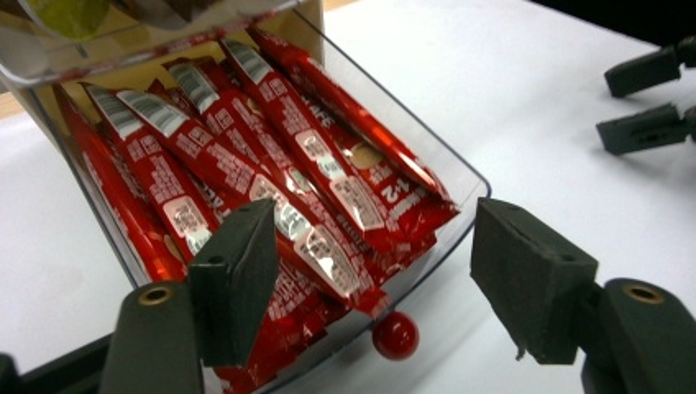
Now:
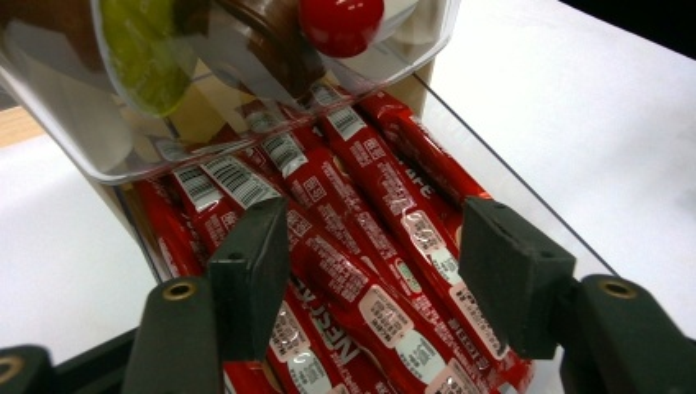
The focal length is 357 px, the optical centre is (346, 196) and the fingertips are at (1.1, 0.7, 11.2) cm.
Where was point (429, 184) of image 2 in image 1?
[330, 116]
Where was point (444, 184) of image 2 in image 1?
[342, 116]
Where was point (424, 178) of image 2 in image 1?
[325, 111]
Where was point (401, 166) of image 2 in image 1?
[306, 104]
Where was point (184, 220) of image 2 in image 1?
[109, 145]
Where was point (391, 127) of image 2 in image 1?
[294, 70]
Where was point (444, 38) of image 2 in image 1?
out of view
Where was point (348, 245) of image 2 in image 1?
[248, 156]
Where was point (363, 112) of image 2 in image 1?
[270, 59]
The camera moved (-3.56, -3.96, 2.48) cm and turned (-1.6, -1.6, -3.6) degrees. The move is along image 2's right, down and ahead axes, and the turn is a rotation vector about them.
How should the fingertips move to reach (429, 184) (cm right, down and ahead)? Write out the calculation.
Match in image 1: (330, 116)
Lens distortion: small
Corrected for the turn = (330, 116) rotated by (1.6, 1.6, 3.6) degrees = (345, 105)
Parallax in x = 345 - 429 = -84 px
Pixels from centre = 345 - 346 = -1 px
Depth = (focal length * move right - pixels from centre * move ahead) / parallax = (357 * (-3.56) - (-1) * 2.48) / (-84) = (-1270.92 - (-2.48)) / (-84) = -1268.44 / (-84) = 15.1 cm
Right of the camera = (x - centre x) * depth / focal length = (429 - 346) * 15.1 / 357 = 3.5 cm
Down from the camera = (y - centre y) * depth / focal length = (184 - 196) * 15.1 / 357 = -0.5 cm
From the fingertips = (right, down, depth) - fingertips = (3.5, -0.5, 15.1) - (1.1, 0.7, 11.2) = (2.4, -1.2, 3.9) cm
Between the fingers? no
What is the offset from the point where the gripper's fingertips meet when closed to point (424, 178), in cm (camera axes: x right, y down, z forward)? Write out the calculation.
Match in image 1: (325, 111)
Lens distortion: small
Corrected for the turn = (325, 111) rotated by (1.6, 1.6, 3.6) degrees = (341, 100)
Parallax in x = 341 - 424 = -83 px
Pixels from centre = 341 - 346 = -5 px
Depth = (focal length * move right - pixels from centre * move ahead) / parallax = (357 * (-3.56) - (-5) * 2.48) / (-83) = (-1270.92 - (-12.4)) / (-83) = -1258.52 / (-83) = 15.2 cm
Right of the camera = (x - centre x) * depth / focal length = (424 - 346) * 15.2 / 357 = 3.3 cm
Down from the camera = (y - centre y) * depth / focal length = (178 - 196) * 15.2 / 357 = -0.8 cm
From the fingertips = (right, down, depth) - fingertips = (3.3, -0.8, 15.2) - (1.1, 0.7, 11.2) = (2.2, -1.5, 4.0) cm
Between the fingers? no
